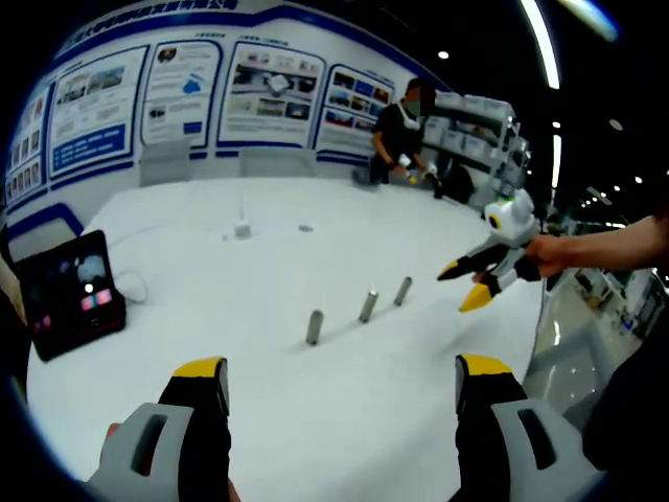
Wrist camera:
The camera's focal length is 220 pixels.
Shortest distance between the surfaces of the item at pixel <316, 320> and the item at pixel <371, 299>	8 cm
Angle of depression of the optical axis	29 deg
